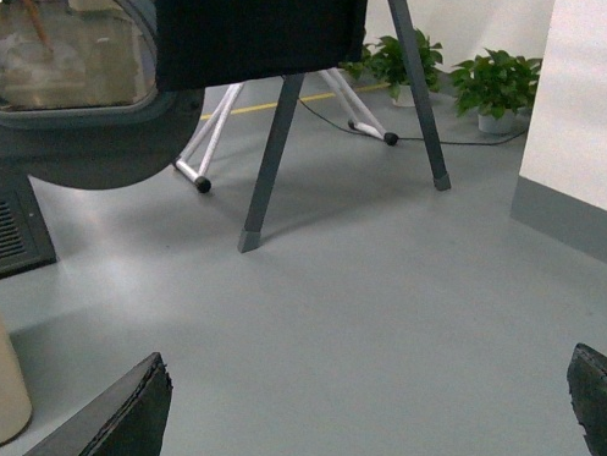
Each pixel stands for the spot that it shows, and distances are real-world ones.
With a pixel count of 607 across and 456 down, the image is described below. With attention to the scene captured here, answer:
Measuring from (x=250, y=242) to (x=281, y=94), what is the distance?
357 millimetres

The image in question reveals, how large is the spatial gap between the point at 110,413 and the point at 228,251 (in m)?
1.120

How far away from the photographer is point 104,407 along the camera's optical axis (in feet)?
0.263

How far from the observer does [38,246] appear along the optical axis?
119.4cm

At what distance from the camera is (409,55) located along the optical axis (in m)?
1.365

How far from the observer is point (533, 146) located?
126.1 cm

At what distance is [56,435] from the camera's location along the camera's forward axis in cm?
7.2

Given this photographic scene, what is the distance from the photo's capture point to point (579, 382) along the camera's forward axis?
0.304 ft

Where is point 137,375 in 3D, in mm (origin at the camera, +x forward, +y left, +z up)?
(87, 30, -27)

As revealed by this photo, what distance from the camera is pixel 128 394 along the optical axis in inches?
3.31

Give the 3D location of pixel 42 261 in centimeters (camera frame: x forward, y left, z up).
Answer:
(118.0, 62.8, -8.0)

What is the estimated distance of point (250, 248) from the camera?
3.926 feet

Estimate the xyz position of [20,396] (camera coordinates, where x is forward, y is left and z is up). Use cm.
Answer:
(79.4, 46.6, -27.8)

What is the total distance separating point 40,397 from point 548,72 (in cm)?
129.3

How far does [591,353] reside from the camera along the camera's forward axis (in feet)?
0.298
